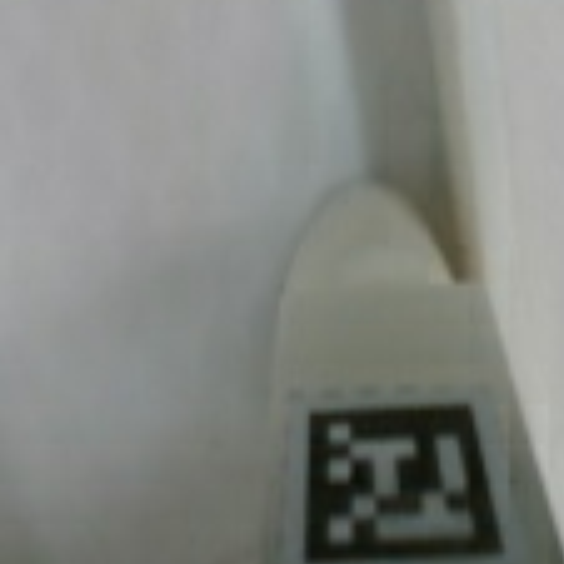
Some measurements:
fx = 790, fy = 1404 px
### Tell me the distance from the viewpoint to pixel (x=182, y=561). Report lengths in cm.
15.5 centimetres.

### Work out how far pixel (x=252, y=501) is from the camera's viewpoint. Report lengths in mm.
154 millimetres.

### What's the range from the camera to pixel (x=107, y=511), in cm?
15.4 centimetres.

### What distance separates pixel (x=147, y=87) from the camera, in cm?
14.2 centimetres.

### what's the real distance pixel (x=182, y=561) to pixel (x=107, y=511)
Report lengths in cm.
1.5 centimetres.

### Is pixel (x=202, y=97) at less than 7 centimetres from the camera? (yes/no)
No.

